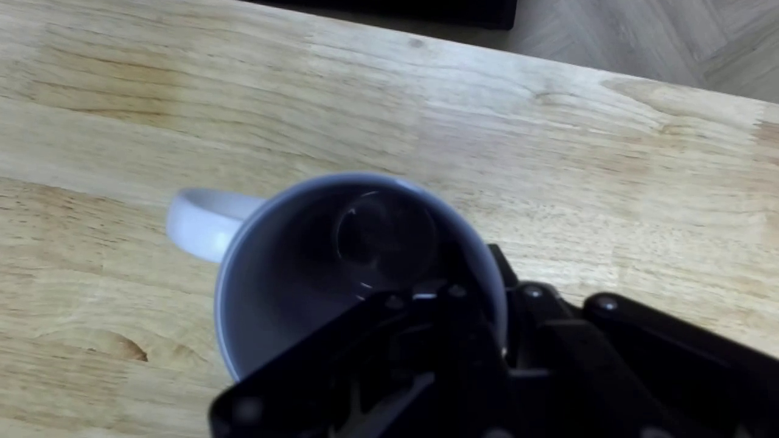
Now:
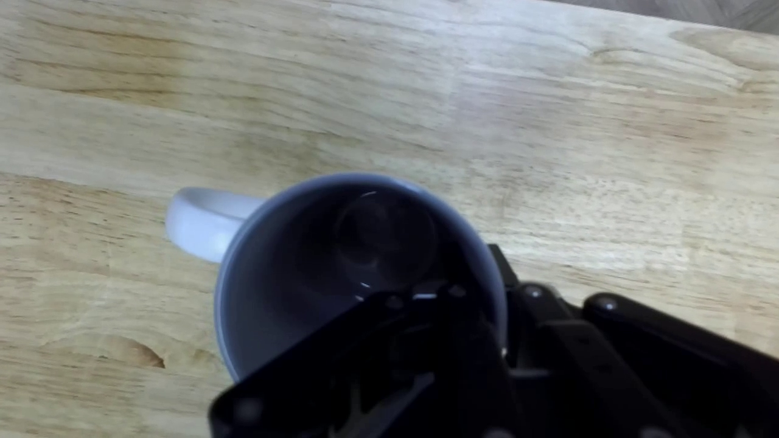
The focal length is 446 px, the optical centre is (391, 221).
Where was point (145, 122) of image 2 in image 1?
[143, 140]
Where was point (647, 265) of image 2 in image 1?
[582, 281]
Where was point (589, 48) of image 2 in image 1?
[532, 92]
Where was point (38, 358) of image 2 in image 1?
[31, 349]
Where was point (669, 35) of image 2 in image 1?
[600, 83]
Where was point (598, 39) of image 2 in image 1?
[541, 84]
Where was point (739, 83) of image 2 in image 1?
[659, 125]
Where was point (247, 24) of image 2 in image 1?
[237, 59]
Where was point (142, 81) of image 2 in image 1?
[143, 104]
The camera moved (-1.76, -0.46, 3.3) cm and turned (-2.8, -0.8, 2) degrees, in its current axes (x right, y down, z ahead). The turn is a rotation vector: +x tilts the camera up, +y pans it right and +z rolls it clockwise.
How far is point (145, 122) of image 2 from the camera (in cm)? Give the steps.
In image 1: (143, 140)
Lens distortion: small
Without the rotation = (143, 140) rotated by (2.8, 0.8, -2) degrees = (146, 127)
Parallax in y = 127 − 122 = 5 px, too small to triangulate
Estimated depth ≈ 25.2 cm
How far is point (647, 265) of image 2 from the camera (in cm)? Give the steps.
In image 1: (582, 281)
Lens distortion: small
Without the rotation = (582, 281) rotated by (2.8, 0.8, -2) degrees = (590, 252)
Parallax in x = 590 − 647 = -57 px
Pixels from centre = 590 − 391 = 199 px
Depth = (focal length × move right − pixels from centre × move ahead) ÷ parallax = (446 × (-1.76) − 199 × 3.3) ÷ (-57) = (-784.96 − 656.7) ÷ (-57) = -1441.66 ÷ (-57) = 25.3 cm
